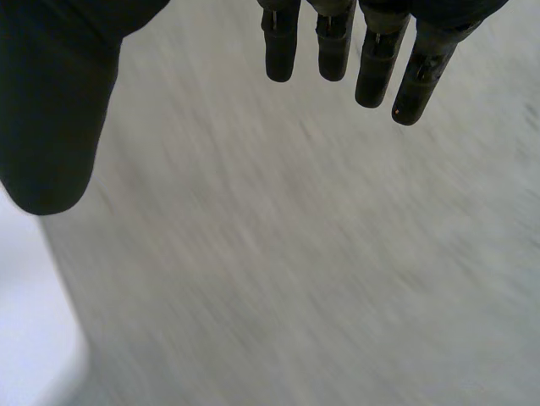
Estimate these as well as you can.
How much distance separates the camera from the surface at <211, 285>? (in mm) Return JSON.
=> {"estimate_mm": 559}
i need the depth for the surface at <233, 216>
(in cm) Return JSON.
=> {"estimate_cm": 54.8}
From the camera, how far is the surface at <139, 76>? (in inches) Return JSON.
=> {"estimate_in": 20.1}
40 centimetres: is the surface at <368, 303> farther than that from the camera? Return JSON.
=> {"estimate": true}
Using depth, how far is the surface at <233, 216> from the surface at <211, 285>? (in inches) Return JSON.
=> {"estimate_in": 4.8}
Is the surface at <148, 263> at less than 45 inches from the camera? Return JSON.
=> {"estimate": true}
